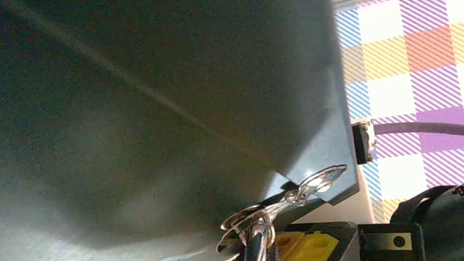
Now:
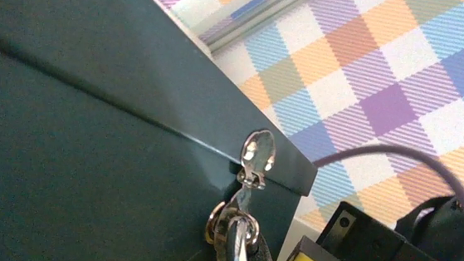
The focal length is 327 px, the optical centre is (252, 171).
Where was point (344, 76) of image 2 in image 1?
[410, 82]
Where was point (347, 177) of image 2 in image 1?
[378, 183]
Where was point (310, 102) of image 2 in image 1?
[366, 98]
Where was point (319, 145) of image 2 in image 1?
hidden
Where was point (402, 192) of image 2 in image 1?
hidden
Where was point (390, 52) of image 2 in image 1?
out of view
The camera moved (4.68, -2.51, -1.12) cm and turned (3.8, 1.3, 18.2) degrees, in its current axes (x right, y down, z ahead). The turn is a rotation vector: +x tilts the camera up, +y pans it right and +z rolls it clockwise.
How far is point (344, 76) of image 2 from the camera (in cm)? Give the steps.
Same point in image 1: (410, 82)
Lens distortion: small
Without the rotation = (410, 82) rotated by (-3.8, -1.3, -18.2) degrees = (367, 63)
Shift in x = 367 - 344 = 23 px
Pixels from centre = 367 - 252 = 115 px
Depth = (focal length · move right - pixels from centre · move ahead) / shift = (327 · 4.68 - 115 · (-1.12)) / 23 = (1530.36 - (-128.8)) / 23 = 1659.16 / 23 = 72.1 cm
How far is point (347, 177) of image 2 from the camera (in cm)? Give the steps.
Same point in image 1: (378, 183)
Lens distortion: small
Without the rotation = (378, 183) rotated by (-3.8, -1.3, -18.2) degrees = (371, 166)
Shift in x = 371 - 347 = 24 px
Pixels from centre = 371 - 252 = 119 px
Depth = (focal length · move right - pixels from centre · move ahead) / shift = (327 · 4.68 - 119 · (-1.12)) / 24 = (1530.36 - (-133.28)) / 24 = 1663.64 / 24 = 69.3 cm
